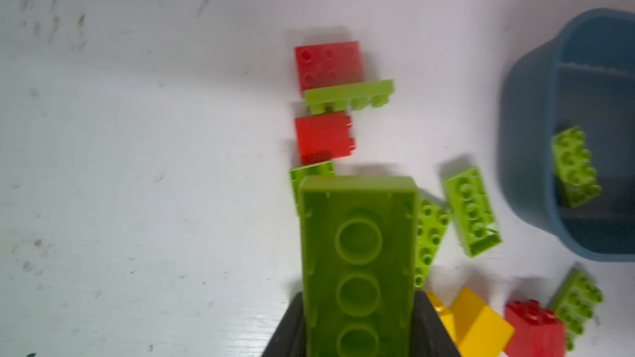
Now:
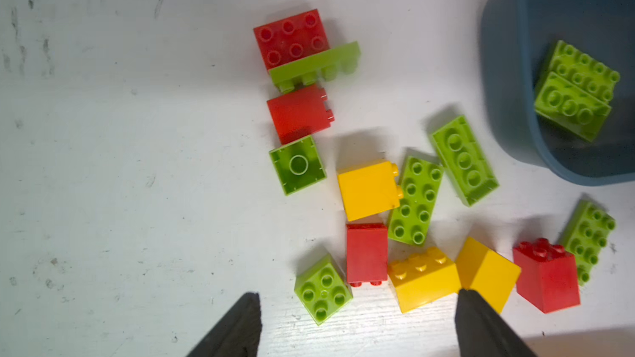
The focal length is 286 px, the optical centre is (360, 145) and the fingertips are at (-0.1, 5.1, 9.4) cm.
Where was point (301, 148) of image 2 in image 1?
[320, 172]
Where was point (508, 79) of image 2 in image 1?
[528, 141]
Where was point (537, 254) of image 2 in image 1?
[529, 316]
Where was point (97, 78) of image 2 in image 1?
[126, 63]
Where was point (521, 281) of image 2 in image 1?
[513, 342]
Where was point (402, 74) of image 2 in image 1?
[425, 116]
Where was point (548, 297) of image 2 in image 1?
out of view
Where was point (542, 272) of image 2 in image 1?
[533, 336]
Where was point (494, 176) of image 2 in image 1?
[498, 231]
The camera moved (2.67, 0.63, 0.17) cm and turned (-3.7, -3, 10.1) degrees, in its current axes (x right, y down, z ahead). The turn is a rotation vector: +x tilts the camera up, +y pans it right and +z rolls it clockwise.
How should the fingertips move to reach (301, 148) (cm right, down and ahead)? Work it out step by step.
In image 1: (320, 172)
Lens distortion: small
With the camera's turn undone = (320, 172) rotated by (3.7, 3, -10.1) degrees = (339, 159)
Parallax in x = 339 - 301 = 38 px
Pixels from centre = 339 - 360 = -21 px
Depth = (focal length * move right - pixels from centre * move ahead) / parallax = (286 * 2.67 - (-21) * 0.17) / 38 = (763.62 - (-3.57)) / 38 = 767.19 / 38 = 20.2 cm
Right of the camera = (x - centre x) * depth / focal length = (301 - 360) * 20.2 / 286 = -4.2 cm
Down from the camera = (y - centre y) * depth / focal length = (148 - 145) * 20.2 / 286 = 0.2 cm
From the fingertips = (right, down, depth) - fingertips = (-4.2, 0.2, 20.2) - (-0.1, 5.1, 9.4) = (-4.1, -4.9, 10.8) cm
Between the fingers? no
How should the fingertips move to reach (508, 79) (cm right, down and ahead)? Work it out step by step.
In image 1: (528, 141)
Lens distortion: small
With the camera's turn undone = (528, 141) rotated by (3.7, 3, -10.1) degrees = (545, 90)
Parallax in x = 545 - 508 = 37 px
Pixels from centre = 545 - 360 = 185 px
Depth = (focal length * move right - pixels from centre * move ahead) / parallax = (286 * 2.67 - 185 * 0.17) / 37 = (763.62 - 31.45) / 37 = 732.17 / 37 = 19.8 cm
Right of the camera: about 10.3 cm
Down from the camera: about -4.3 cm
From the fingertips = (right, down, depth) - fingertips = (10.3, -4.3, 19.8) - (-0.1, 5.1, 9.4) = (10.4, -9.4, 10.4) cm
Between the fingers? no
